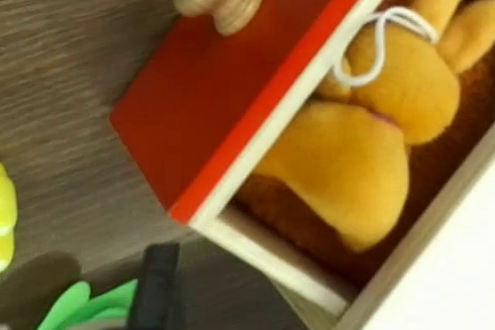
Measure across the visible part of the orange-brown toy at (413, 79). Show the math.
True size ≈ 8.2 cm
Edges: (313, 211), (474, 1)
Apparent size = √((474 - 313)² + (211 - 1)²) = 265 px
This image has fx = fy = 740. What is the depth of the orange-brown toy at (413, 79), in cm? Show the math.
Depth = focal length × true size / apparent size = 740 × 8.2 / 265 = 22.9 cm
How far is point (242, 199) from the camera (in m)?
0.238
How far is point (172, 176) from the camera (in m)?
0.217
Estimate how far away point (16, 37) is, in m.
0.263
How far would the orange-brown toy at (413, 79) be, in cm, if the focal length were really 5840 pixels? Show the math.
Depth = focal length × true size / apparent size = 5840 × 8.2 / 265 = 180.7 cm
